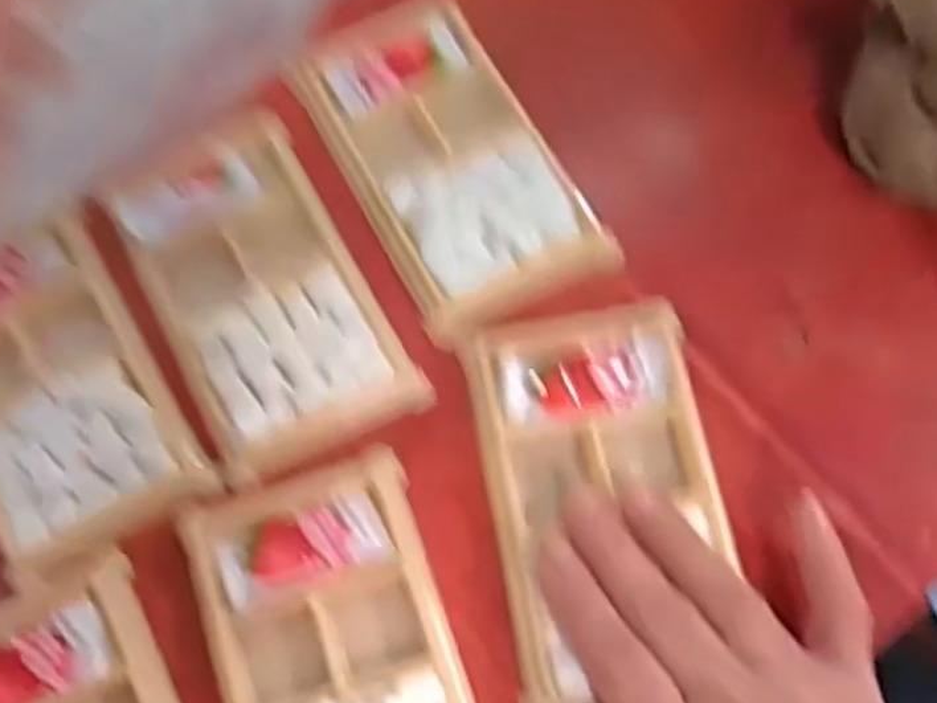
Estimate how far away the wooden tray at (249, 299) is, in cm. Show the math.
Opposite edges: (204, 138), (341, 444)
Actual size: about 12.7 cm
Apparent size = sqrt((341 - 204)^2 + (444 - 138)^2) = 335 px
Focal length: about 850 px
Depth = focal length * actual size / apparent size = 850 * 12.7 / 335 = 32.2 cm
